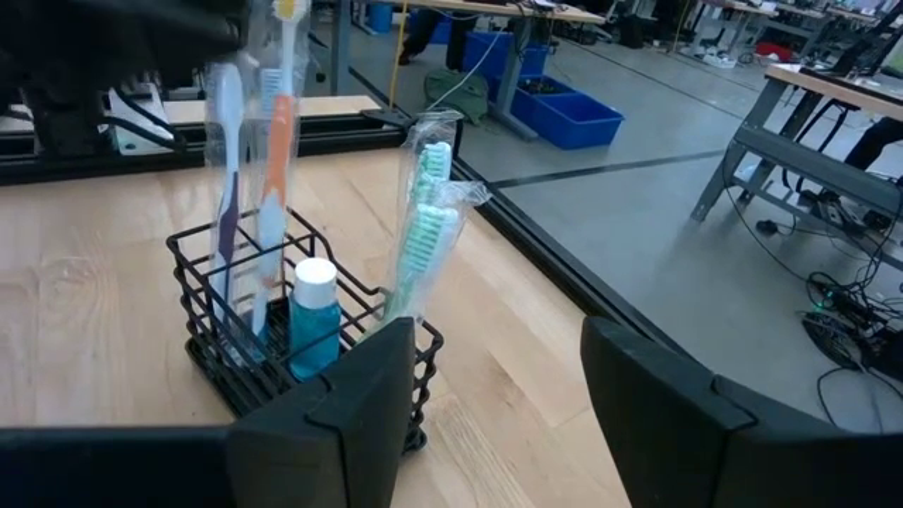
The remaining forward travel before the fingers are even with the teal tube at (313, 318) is 133 millimeters.
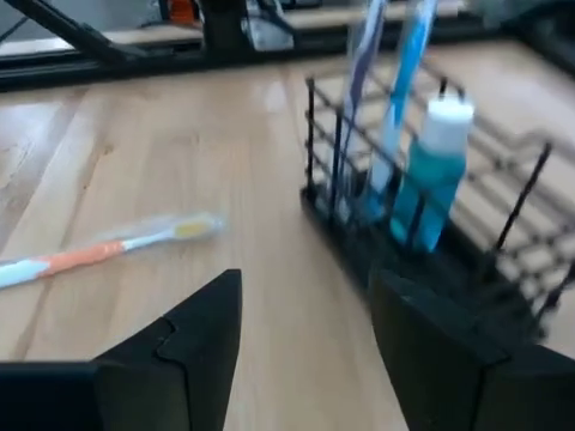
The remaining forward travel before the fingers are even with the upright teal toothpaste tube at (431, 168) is 101 millimeters.
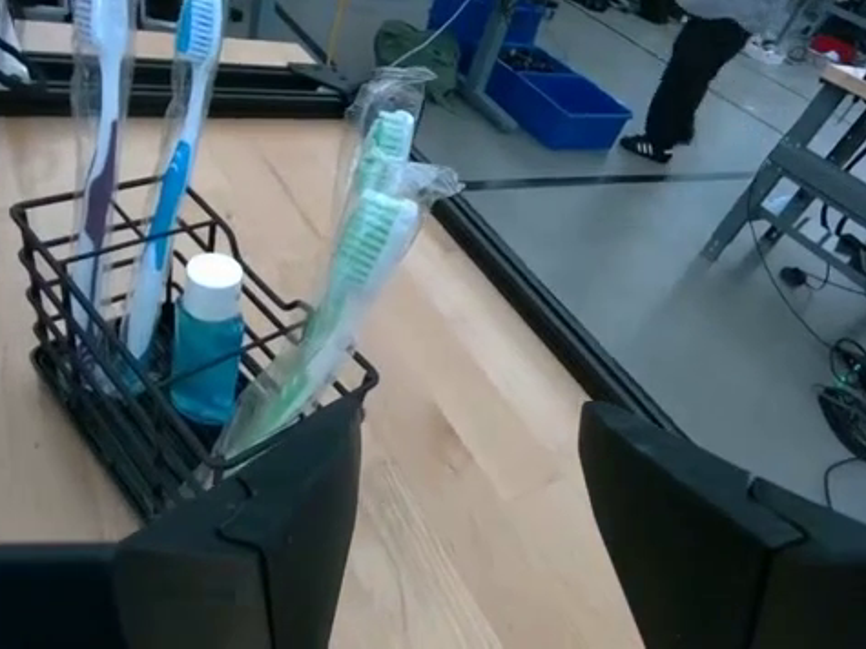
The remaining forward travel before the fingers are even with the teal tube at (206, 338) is 136 millimeters.
